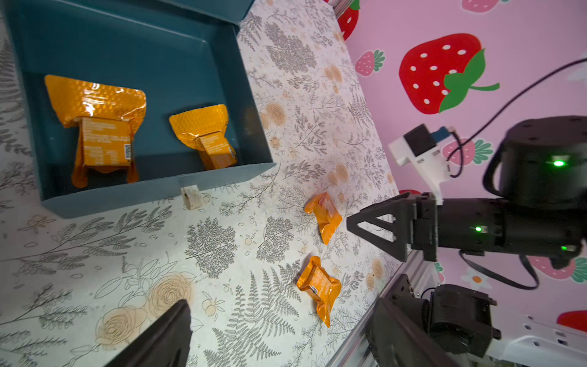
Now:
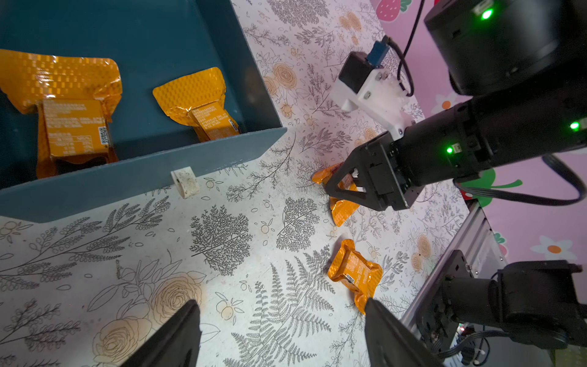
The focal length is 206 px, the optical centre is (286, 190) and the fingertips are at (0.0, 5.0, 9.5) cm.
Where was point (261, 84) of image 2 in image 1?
[258, 124]
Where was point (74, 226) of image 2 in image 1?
[90, 224]
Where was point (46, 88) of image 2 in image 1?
[84, 107]
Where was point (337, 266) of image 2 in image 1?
[305, 278]
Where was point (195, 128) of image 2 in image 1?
[200, 152]
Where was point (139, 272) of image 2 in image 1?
[141, 268]
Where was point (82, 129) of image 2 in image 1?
[111, 145]
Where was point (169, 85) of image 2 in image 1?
[184, 115]
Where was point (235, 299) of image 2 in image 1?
[218, 299]
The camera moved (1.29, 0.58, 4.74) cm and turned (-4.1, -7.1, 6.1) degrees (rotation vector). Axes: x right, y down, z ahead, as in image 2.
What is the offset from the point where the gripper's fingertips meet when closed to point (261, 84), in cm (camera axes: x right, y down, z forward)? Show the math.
Match in image 1: (258, 124)
Lens distortion: small
Without the rotation = (258, 124) rotated by (4.1, 7.1, -6.1) degrees = (276, 110)
Disparity in y = 110 - 84 = 26 px
Pixels from centre = 110 - 190 = -80 px
Depth = (focal length * move down - pixels from centre * move ahead) / disparity = (206 * 0.58 - (-80) * 4.74) / 26 = (119.48 - (-379.2)) / 26 = 498.68 / 26 = 19.2 cm
Right of the camera ≈ -2.3 cm
Down from the camera ≈ -9.3 cm
From the fingertips = (right, down, depth) - fingertips = (-2.3, -9.3, 19.2) - (0.0, 5.0, 9.5) = (-2.3, -14.3, 9.7) cm
If I closed now, would that point be between the fingertips? no
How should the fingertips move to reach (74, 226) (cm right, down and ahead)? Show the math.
Match in image 1: (90, 224)
Lens distortion: small
Without the rotation = (90, 224) rotated by (4.1, 7.1, -6.1) degrees = (139, 224)
Disparity in x = 139 - 74 = 65 px
Pixels from centre = 139 - 286 = -147 px
Depth = (focal length * move right - pixels from centre * move ahead) / disparity = (206 * 1.29 - (-147) * 4.74) / 65 = (265.74 - (-696.78)) / 65 = 962.52 / 65 = 14.8 cm
Right of the camera ≈ -15.3 cm
Down from the camera ≈ 2.4 cm
From the fingertips = (right, down, depth) - fingertips = (-15.3, 2.4, 14.8) - (0.0, 5.0, 9.5) = (-15.3, -2.6, 5.3) cm
If I closed now, would that point be between the fingertips? no
